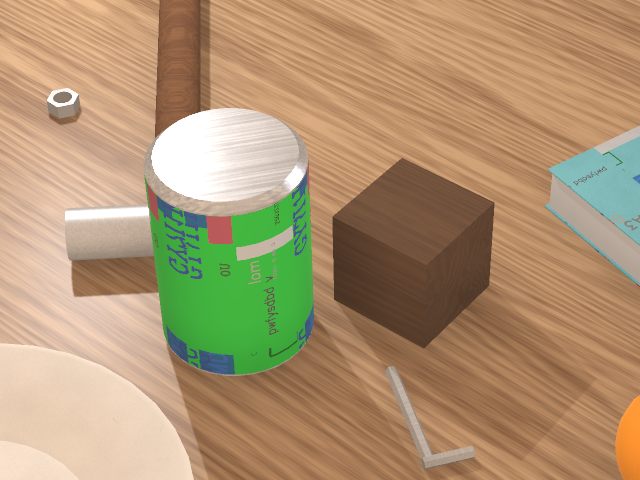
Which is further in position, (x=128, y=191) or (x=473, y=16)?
(x=473, y=16)

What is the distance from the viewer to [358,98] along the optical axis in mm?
937

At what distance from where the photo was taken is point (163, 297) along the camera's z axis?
766 millimetres

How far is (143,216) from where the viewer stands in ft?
2.71

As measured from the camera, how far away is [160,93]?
0.91 m

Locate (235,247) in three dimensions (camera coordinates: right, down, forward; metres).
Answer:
(-0.037, 0.003, 0.718)

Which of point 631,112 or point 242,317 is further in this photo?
point 631,112

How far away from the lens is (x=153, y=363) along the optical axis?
786 millimetres

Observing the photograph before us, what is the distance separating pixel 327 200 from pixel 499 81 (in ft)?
0.47

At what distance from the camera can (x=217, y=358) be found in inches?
30.17

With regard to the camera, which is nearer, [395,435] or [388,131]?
[395,435]

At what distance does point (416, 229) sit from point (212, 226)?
0.11 metres

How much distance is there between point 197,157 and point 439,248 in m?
0.12

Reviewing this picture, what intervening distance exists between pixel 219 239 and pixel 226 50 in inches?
11.19

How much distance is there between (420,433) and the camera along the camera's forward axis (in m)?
0.74

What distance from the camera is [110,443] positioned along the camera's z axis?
73.4 centimetres

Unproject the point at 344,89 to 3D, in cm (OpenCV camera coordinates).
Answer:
(1.4, -8.7, 94.4)
